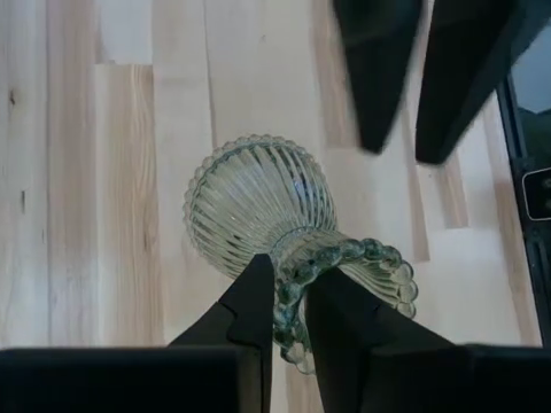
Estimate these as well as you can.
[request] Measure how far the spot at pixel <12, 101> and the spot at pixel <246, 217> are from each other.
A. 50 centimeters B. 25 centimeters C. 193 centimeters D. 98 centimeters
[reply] B. 25 centimeters
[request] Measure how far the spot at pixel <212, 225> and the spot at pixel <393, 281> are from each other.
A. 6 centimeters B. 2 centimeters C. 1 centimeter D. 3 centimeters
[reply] A. 6 centimeters
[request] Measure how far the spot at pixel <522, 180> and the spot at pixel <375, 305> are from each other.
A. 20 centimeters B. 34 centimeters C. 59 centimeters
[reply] B. 34 centimeters
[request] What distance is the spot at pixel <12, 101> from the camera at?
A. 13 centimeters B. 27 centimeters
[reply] B. 27 centimeters
